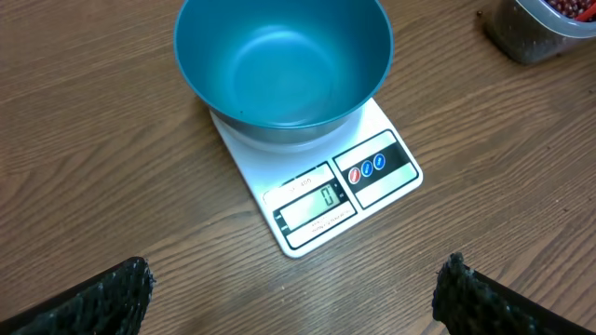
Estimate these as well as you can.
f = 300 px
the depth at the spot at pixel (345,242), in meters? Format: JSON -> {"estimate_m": 0.276}
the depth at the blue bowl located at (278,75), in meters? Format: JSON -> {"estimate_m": 0.288}
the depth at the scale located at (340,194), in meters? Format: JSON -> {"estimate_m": 0.273}
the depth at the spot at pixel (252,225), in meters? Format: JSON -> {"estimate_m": 0.277}
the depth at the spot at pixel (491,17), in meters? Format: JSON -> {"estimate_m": 0.366}
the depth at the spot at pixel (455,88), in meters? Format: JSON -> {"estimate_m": 0.345}
